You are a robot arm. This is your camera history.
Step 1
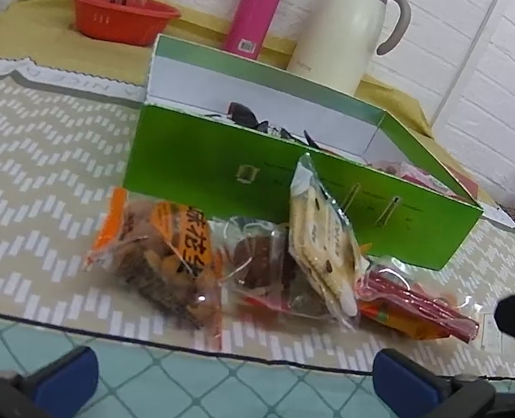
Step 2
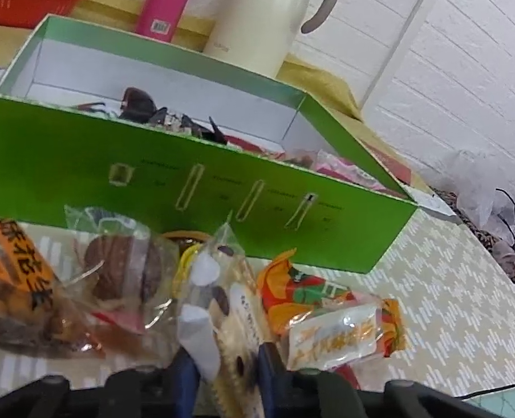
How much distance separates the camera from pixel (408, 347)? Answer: 27.0 centimetres.
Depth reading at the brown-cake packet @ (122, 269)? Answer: 17.2 centimetres.
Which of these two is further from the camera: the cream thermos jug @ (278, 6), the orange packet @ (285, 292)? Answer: The cream thermos jug.
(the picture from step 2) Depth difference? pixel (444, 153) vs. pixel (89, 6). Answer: 43.0 centimetres.
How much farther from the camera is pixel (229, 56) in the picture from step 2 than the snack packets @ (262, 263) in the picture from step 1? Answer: 42.3 centimetres.
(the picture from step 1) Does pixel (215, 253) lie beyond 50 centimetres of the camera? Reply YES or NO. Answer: NO.
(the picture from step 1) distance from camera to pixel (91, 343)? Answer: 17.1 centimetres.
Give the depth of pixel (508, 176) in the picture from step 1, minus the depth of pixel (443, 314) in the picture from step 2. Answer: 68.9 centimetres.
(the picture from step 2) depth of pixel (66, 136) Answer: 18.3 centimetres.
